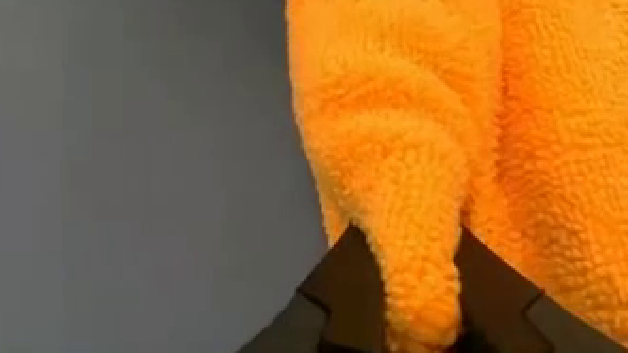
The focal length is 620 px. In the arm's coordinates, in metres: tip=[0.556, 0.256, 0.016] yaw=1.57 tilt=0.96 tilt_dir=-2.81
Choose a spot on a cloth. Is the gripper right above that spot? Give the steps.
Cloth: pixel (389, 176)
Going straight down, the gripper lands at: (399, 245)
Gap right in the image ≈ 0.006 m
Gap up in the image ≈ 0.004 m
Image right, in the arm's axes = (cos(yaw), sin(yaw)) = (cos(1.57), sin(1.57)) = (0.001, 1.000)
Image up, in the arm's axes = (-sin(yaw), cos(yaw)) = (-1.000, 0.001)
Move = gap right × image right + gap up × image up = 0.006 × (0.001, 1.000) + 0.004 × (-1.000, 0.001) = (-0.004, 0.006) m
Target = tip + move = (0.556, 0.256) + (-0.004, 0.006) = (0.552, 0.262) m
Length of the move = √((-0.004)² + 0.006²) = 0.007 m
Lined up (within 0.02 m)? 0.007 < 0.02, so yes
